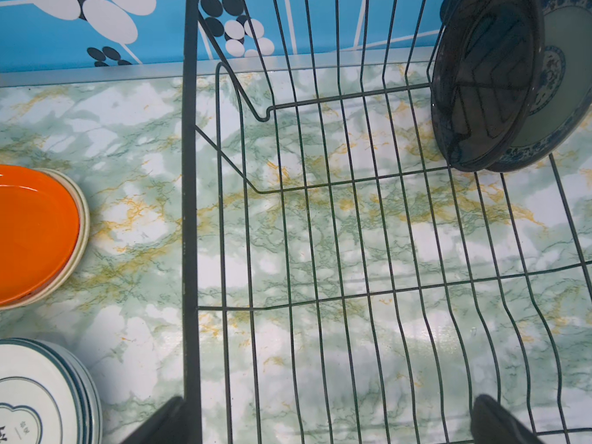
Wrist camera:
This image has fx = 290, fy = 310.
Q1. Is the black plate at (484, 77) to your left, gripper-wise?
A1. No.

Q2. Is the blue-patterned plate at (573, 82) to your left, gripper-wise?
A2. No.

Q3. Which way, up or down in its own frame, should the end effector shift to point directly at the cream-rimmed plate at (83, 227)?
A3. down

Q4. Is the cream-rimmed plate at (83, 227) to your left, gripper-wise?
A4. Yes.

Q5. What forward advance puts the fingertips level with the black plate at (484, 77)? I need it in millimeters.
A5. 249

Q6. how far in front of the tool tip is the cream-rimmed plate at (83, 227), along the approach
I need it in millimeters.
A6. 239

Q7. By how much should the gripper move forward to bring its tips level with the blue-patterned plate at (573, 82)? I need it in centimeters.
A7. 20.2

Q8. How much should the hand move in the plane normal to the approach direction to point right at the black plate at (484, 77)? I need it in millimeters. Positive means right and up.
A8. 149, 99

